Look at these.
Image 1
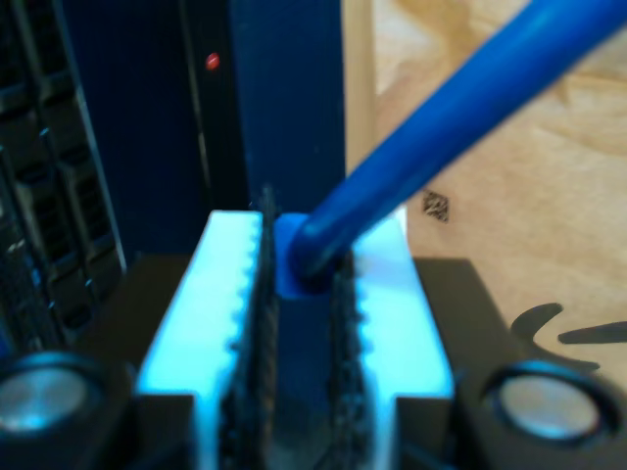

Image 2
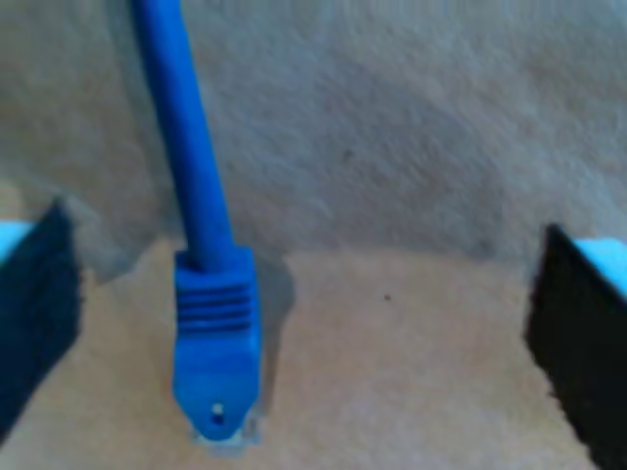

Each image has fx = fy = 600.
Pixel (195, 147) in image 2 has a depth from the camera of 3.3 in.
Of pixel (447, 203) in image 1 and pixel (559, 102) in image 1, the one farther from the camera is pixel (447, 203) in image 1.
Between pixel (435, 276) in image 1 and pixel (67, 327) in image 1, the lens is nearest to pixel (435, 276) in image 1.
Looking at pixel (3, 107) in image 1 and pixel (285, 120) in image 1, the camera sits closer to pixel (3, 107) in image 1.
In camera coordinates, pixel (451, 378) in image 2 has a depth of 4.2 in.
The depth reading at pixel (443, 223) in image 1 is 14.7 in.
